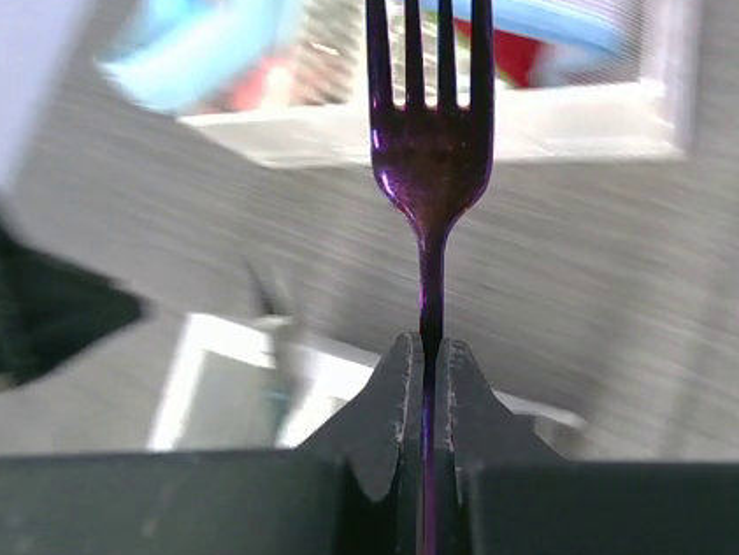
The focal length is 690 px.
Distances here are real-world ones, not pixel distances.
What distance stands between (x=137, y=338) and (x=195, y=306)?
0.07 meters

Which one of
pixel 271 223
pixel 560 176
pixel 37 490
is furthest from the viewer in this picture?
pixel 271 223

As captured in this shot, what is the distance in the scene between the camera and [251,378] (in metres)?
0.42

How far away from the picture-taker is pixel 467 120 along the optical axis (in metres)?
0.13

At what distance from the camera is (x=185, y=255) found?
1.948ft

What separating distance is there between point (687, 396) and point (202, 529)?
38.2cm

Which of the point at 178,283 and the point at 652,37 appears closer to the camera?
the point at 652,37

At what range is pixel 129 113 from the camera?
0.68 metres

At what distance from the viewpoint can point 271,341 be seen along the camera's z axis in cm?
36.1

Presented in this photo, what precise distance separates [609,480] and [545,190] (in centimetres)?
41.9

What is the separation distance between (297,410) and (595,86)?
0.22 meters

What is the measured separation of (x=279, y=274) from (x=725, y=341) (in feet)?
1.04

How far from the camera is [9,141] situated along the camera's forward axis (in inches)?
30.19

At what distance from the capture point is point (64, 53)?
2.483 feet

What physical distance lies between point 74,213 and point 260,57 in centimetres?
30.8

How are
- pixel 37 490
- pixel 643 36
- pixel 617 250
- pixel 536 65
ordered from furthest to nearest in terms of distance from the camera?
pixel 617 250
pixel 536 65
pixel 643 36
pixel 37 490

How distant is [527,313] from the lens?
423 millimetres

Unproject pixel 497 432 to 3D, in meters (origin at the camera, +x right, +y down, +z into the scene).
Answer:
(0.017, 0.021, 0.091)

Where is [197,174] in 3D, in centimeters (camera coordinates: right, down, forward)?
(-14.6, -8.8, 60.7)

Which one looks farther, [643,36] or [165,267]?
[165,267]

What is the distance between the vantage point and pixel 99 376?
24.32 inches

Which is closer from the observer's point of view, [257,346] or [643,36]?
[643,36]

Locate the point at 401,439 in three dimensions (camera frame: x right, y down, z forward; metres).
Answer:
(0.004, 0.021, 0.089)
